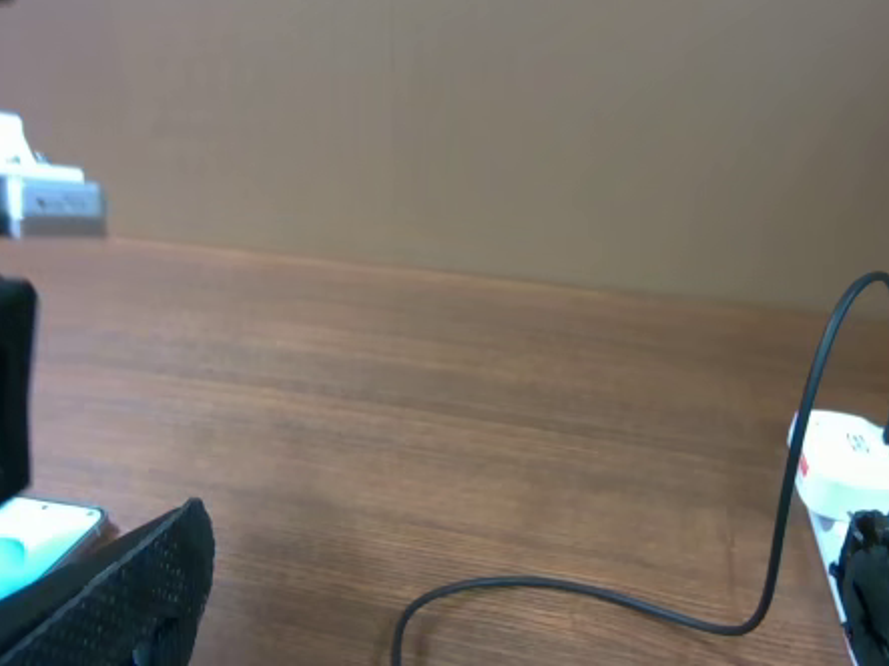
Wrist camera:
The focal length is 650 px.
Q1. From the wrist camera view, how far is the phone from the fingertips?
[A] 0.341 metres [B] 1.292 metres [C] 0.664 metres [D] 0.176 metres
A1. [A]

